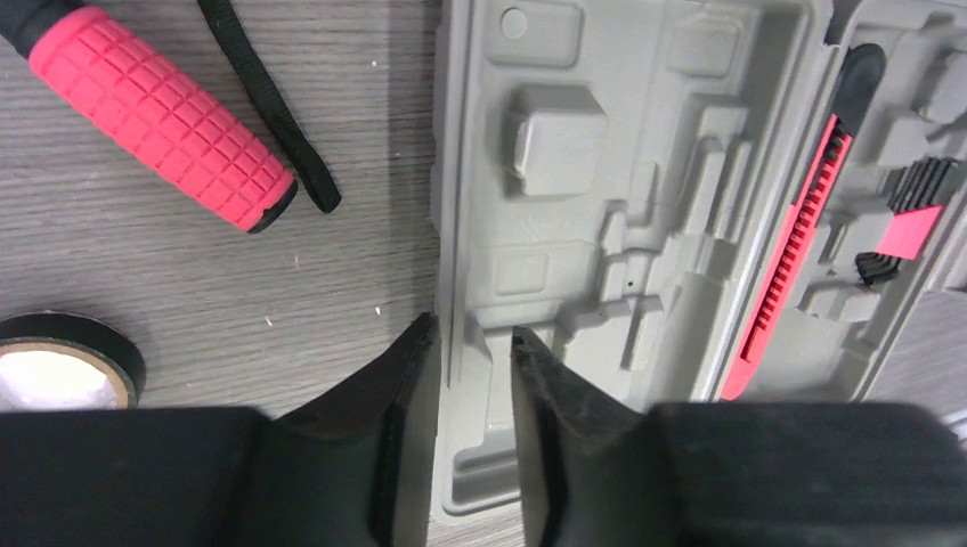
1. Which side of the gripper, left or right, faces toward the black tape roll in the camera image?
Left
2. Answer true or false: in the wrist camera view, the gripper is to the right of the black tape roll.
True
